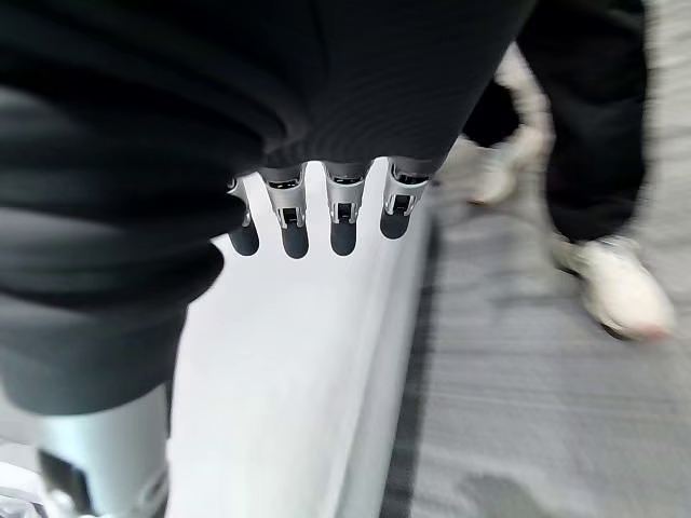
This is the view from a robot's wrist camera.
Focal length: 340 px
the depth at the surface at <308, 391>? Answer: 14.1 inches
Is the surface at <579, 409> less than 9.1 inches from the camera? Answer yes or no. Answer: no
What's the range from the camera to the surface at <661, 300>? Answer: 19.4 inches
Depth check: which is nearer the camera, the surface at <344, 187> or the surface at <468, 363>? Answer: the surface at <344, 187>
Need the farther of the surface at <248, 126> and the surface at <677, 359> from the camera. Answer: the surface at <677, 359>
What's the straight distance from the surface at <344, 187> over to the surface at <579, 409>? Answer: 21.3 inches
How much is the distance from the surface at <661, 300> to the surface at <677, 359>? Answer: 3.3 inches
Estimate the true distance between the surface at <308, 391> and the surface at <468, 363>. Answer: 14.5 inches
